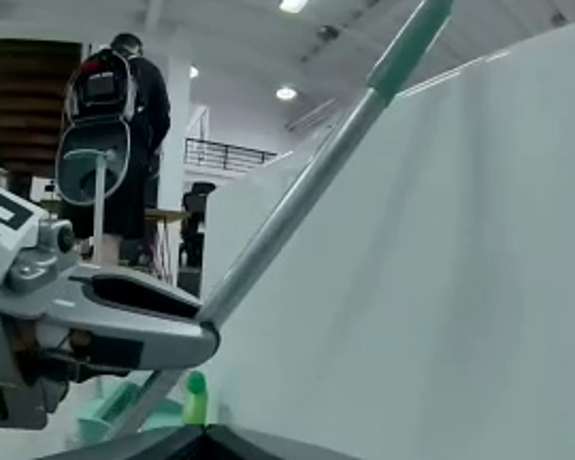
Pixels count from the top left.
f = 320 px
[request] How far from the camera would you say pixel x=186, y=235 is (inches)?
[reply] approx. 155.3 inches
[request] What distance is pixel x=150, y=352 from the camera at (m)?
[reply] approx. 0.159 meters
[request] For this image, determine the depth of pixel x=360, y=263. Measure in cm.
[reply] approx. 29.7 centimeters
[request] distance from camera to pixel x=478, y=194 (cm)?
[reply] approx. 21.4 centimeters
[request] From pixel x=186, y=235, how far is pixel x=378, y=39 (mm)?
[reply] approx. 3110 millimeters
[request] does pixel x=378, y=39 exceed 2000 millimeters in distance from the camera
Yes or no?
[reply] yes
